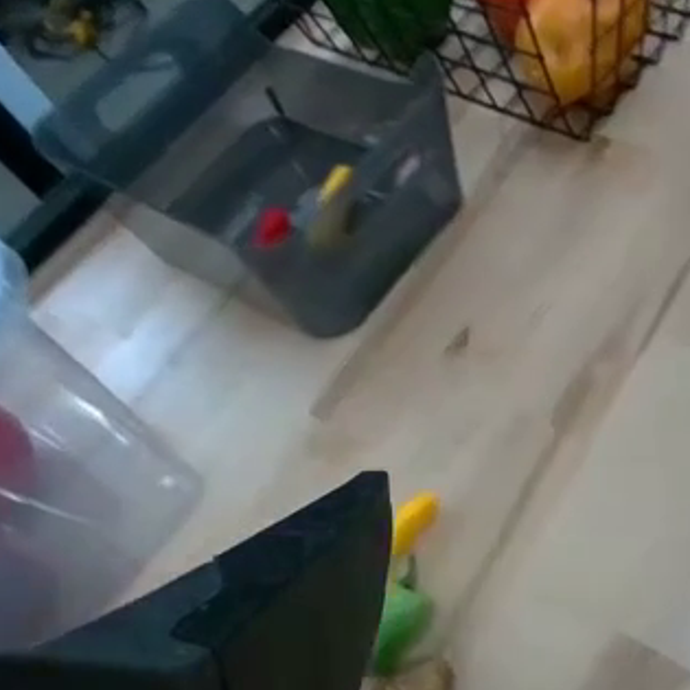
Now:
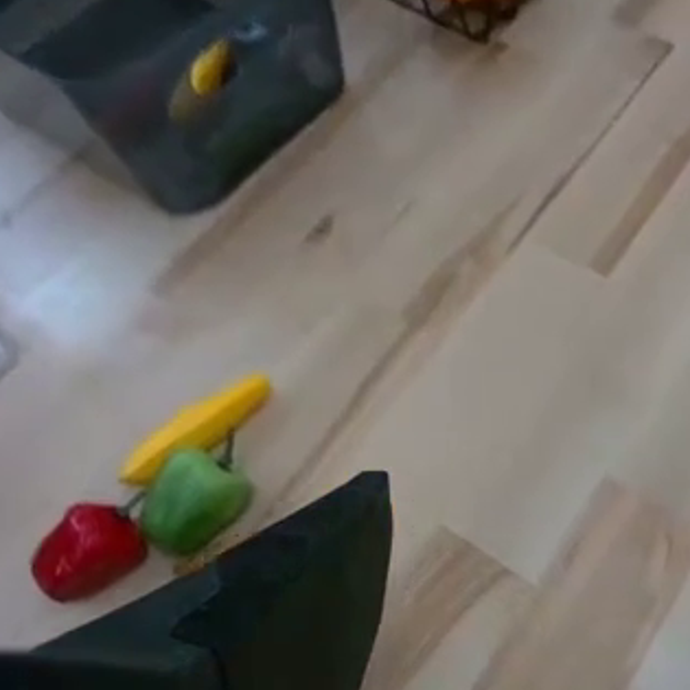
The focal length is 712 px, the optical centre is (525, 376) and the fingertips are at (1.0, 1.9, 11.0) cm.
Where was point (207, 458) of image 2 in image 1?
[394, 582]
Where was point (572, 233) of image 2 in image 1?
out of view
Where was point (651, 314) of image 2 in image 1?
out of view
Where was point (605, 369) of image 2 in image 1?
out of view
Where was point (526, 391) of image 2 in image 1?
[682, 488]
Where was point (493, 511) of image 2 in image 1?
[668, 613]
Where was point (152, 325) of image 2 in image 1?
[317, 448]
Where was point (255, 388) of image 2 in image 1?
[425, 505]
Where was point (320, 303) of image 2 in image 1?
[470, 414]
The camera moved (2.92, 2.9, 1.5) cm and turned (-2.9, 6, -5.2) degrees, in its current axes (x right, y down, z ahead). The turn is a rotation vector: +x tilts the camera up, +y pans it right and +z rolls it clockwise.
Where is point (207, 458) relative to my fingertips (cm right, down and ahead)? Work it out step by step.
In image 1: (394, 582)
Lens distortion: small
With the camera's turn undone = (394, 582) rotated by (2.9, -6, 5.2) degrees = (300, 532)
Shift in x = 300 - 207 = 93 px
Pixels from centre = 300 - 525 = -225 px
Depth = (focal length * move right - pixels from centre * move ahead) / shift = (712 * 2.92 - (-225) * 1.5) / 93 = (2079.04 - (-337.5)) / 93 = 2416.54 / 93 = 26.0 cm
Right of the camera = (x - centre x) * depth / focal length = (207 - 525) * 26.0 / 712 = -11.6 cm
Down from the camera = (y - centre y) * depth / focal length = (458 - 376) * 26.0 / 712 = 3.0 cm
From the fingertips = (right, down, depth) - fingertips = (-11.6, 3.0, 26.0) - (1.0, 1.9, 11.0) = (-12.6, 1.1, 15.0) cm
Between the fingers? no
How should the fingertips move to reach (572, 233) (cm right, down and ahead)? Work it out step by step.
In image 1: out of view, so can't triangulate
Estimated depth ~ 32.5 cm
Right of the camera = (x - centre x) * depth / focal length = (572 - 525) * 32.5 / 712 = 2.1 cm
Down from the camera = (y - centre y) * depth / focal length = (233 - 376) * 32.5 / 712 = -6.5 cm
From the fingertips = (right, down, depth) - fingertips = (2.1, -6.5, 32.5) - (1.0, 1.9, 11.0) = (1.1, -8.4, 21.5) cm
Between the fingers? no
